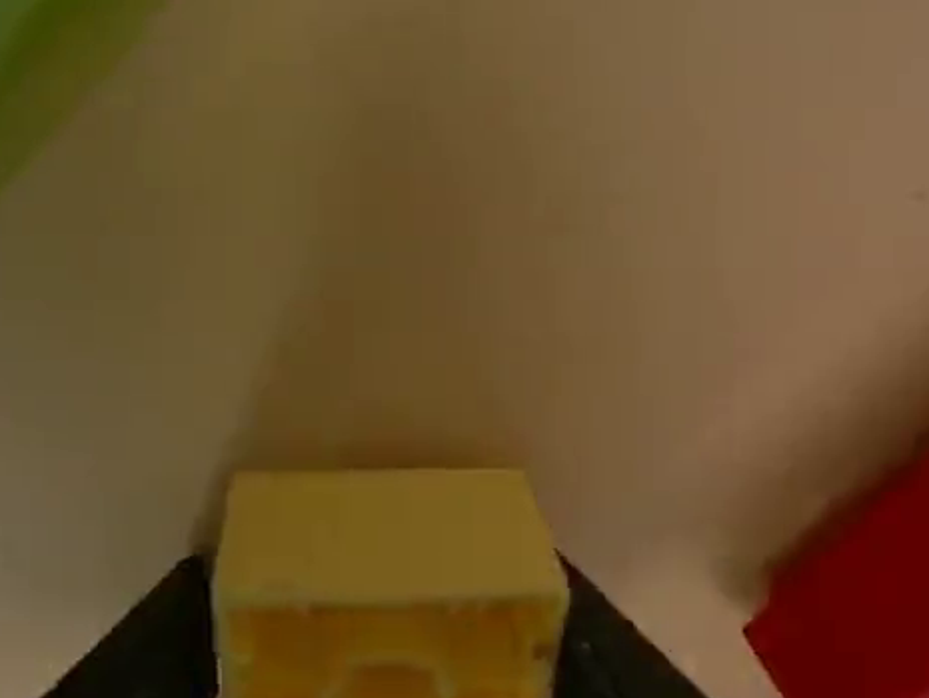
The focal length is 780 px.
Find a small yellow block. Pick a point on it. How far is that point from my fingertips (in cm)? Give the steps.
Where the fingertips would meet: at (370, 591), depth: about 9.5 cm
Small yellow block: at (392, 601), depth: about 6.8 cm
Ahead = object depth - fingertip depth = 6.8 - 9.5 = -2.7 cm
Right of the fingertips: about 0.2 cm
Down from the fingertips: about -0.9 cm
Total distance = sqrt(ahead^2 + right^2 + down^2) = sqrt((-2.7)^2 + 0.2^2 + (-0.9)^2) = 2.9 cm
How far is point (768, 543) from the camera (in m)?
0.10
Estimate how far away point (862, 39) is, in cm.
7.6
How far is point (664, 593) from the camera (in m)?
0.10
